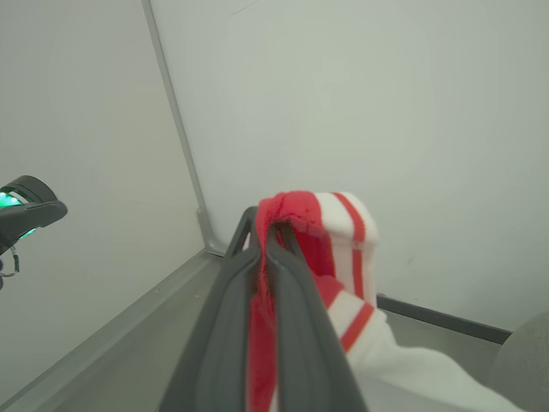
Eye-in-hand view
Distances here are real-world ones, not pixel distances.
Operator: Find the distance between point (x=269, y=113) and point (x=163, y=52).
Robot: 45.6cm
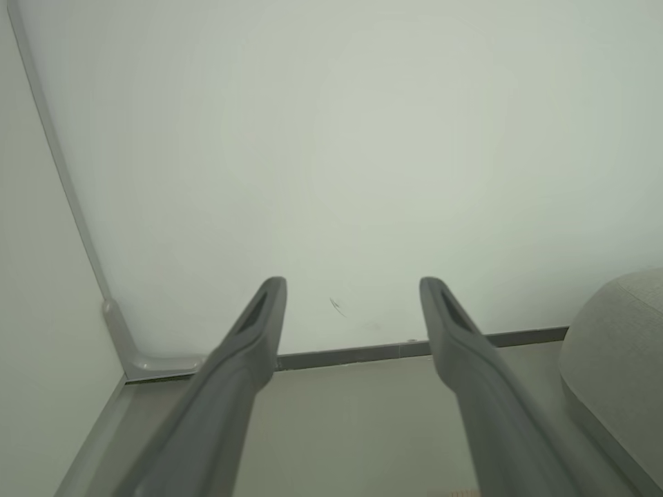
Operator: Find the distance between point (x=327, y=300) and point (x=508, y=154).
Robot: 54.9cm
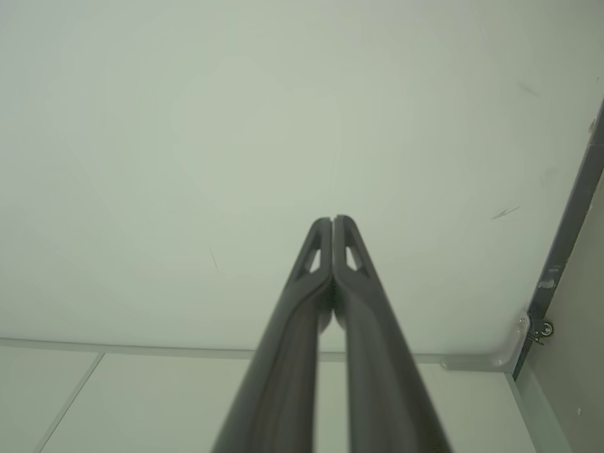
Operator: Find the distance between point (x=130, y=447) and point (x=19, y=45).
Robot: 91.8cm
